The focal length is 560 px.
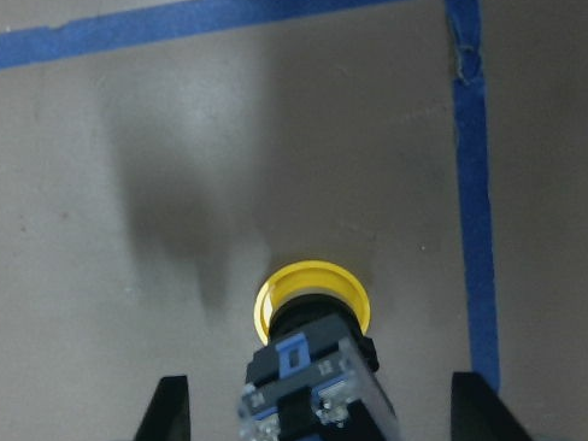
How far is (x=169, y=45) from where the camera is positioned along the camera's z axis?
0.164 m

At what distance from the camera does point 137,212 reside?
184 millimetres

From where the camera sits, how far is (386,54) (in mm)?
166

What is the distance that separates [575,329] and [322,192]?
102mm

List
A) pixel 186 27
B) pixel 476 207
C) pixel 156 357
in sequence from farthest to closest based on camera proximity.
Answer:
pixel 156 357, pixel 476 207, pixel 186 27

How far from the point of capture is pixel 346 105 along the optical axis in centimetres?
17.2

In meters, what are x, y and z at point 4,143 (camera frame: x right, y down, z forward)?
(-0.091, -0.024, 0.174)

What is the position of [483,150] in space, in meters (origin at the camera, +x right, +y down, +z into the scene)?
(0.059, -0.022, 0.177)

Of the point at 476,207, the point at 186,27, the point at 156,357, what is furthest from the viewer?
the point at 156,357

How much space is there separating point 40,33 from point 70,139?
0.107ft

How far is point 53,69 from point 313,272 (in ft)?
0.342

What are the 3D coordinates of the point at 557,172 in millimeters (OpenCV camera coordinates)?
(83, -15, 180)

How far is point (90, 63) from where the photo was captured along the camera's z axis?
166 mm

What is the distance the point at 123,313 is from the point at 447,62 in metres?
0.136

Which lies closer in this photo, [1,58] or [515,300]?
[1,58]

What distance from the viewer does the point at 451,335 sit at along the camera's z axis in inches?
7.87

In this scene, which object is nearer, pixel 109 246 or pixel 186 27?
pixel 186 27

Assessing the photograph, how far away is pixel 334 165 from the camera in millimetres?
179

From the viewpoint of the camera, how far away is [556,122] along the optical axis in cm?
17.4

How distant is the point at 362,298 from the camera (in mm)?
193

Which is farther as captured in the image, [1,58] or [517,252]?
[517,252]

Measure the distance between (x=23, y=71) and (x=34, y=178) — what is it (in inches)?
1.34

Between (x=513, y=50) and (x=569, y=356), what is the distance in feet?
0.362
